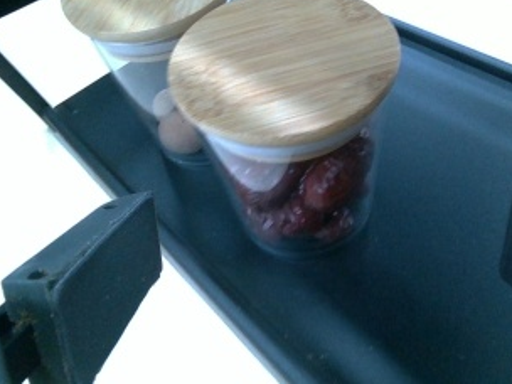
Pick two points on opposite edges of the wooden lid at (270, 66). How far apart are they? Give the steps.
Real size ≈ 6.5 cm
Opposite edges: (169, 66), (398, 66)
Size in the image = 398 - 169 = 229 px
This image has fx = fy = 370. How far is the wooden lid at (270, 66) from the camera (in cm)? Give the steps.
Distance = focal length × real size / size in the image = 370 × 6.5 / 229 = 10.5 cm
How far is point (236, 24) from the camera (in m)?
0.115
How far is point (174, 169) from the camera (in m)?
0.197
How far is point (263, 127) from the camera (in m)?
0.090
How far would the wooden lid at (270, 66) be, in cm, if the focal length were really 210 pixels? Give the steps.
Distance = focal length × real size / size in the image = 210 × 6.5 / 229 = 6.0 cm
